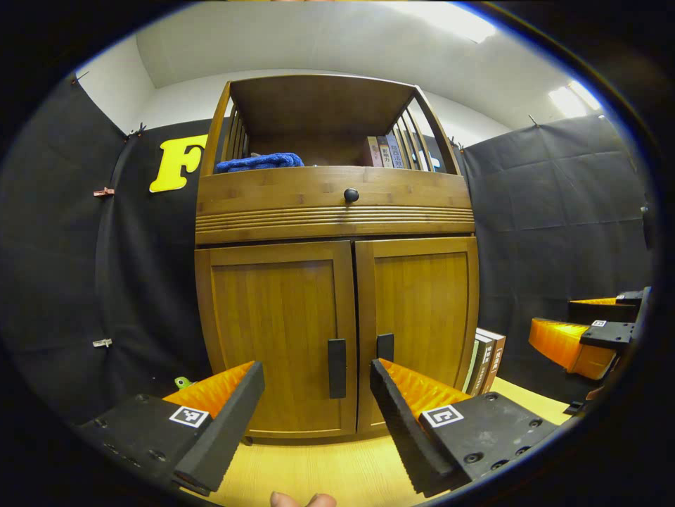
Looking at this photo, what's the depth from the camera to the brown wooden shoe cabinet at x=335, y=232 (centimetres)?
38.2 centimetres
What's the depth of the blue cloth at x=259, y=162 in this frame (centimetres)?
42.9 centimetres
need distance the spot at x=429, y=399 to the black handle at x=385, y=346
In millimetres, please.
293 millimetres
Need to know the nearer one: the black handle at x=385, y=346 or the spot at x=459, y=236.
the black handle at x=385, y=346
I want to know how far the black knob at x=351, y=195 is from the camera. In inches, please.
14.8 inches
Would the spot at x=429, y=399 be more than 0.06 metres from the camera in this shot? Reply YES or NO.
YES
